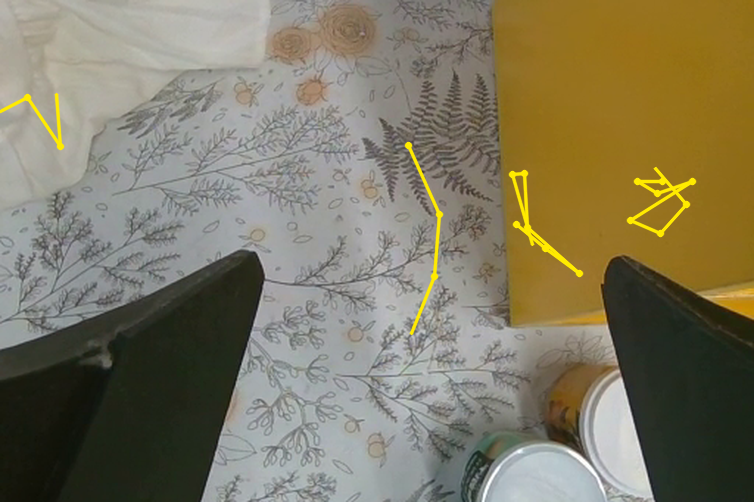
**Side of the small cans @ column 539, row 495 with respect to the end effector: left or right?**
right

